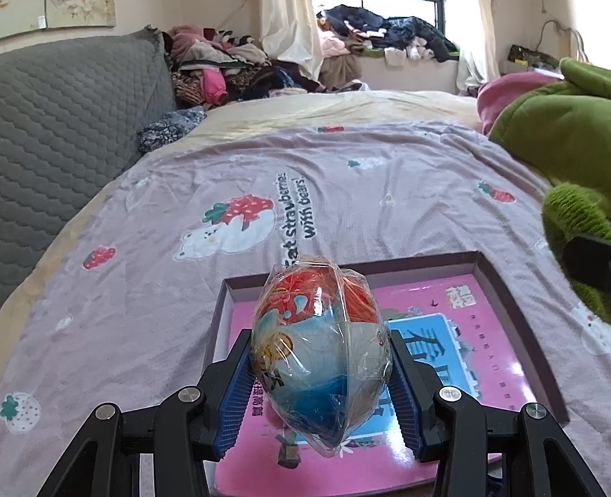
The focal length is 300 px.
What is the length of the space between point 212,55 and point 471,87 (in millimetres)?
1488

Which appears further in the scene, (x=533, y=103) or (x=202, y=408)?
(x=533, y=103)

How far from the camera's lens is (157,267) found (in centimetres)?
38.8

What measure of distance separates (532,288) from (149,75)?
1550 mm

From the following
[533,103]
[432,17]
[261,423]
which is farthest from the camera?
[432,17]

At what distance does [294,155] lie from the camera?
2.047 feet

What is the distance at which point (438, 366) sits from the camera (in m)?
0.237

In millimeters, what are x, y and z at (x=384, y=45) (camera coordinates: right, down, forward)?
(658, -1793, 2122)

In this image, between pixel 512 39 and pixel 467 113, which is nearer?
pixel 467 113

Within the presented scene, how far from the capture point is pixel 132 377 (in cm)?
25.2

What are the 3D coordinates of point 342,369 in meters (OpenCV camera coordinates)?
(0.011, 0.036, 0.083)

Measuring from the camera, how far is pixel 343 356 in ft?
0.275

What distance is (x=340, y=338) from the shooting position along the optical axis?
8.6cm

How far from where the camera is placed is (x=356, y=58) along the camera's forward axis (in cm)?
214.9

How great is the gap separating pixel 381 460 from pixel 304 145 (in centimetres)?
64.6

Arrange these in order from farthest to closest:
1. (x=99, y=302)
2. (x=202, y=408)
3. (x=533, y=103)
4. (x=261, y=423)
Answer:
(x=533, y=103) → (x=99, y=302) → (x=261, y=423) → (x=202, y=408)

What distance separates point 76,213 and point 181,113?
2.390 feet

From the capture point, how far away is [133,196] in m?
0.583

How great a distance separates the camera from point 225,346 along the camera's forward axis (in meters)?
0.277

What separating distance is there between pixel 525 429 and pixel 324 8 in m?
3.178

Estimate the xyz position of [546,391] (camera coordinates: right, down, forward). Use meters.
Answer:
(0.209, 0.124, 0.174)

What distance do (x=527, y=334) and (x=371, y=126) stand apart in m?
0.713
